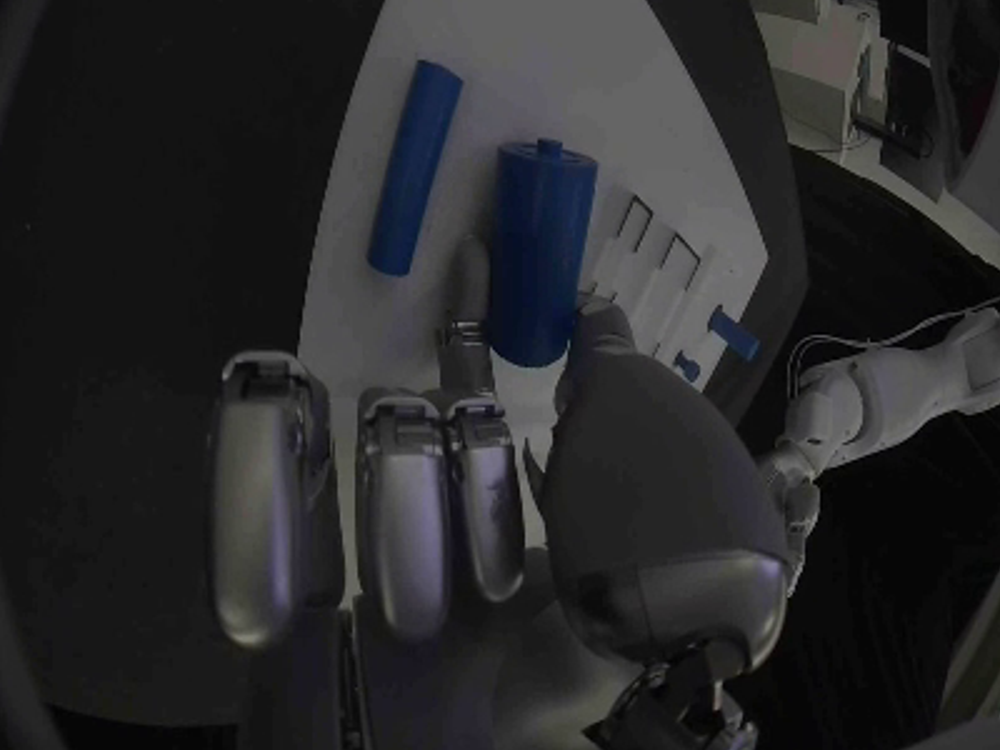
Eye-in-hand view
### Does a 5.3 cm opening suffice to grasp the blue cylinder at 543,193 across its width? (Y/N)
Y

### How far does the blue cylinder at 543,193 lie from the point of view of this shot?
The range from the camera to the blue cylinder at 543,193 is 9.6 cm.

